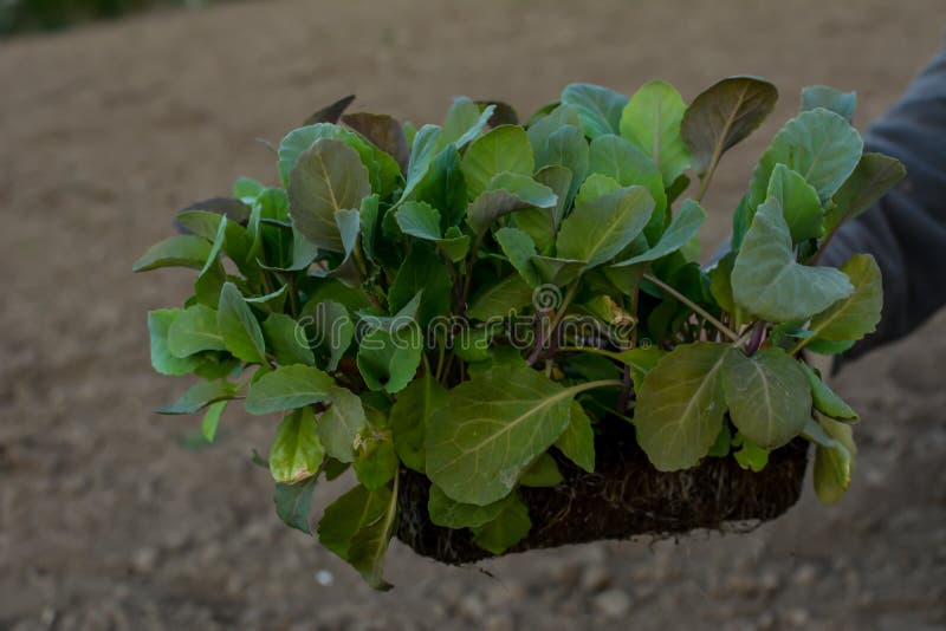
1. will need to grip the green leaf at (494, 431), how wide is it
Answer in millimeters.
about 54 mm
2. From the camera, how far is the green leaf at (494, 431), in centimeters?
about 79.8 cm
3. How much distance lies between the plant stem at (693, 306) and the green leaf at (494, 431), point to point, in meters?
about 0.122 m
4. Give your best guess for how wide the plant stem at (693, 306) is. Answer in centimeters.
about 0.4 cm
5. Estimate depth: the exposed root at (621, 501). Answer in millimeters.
about 848 mm
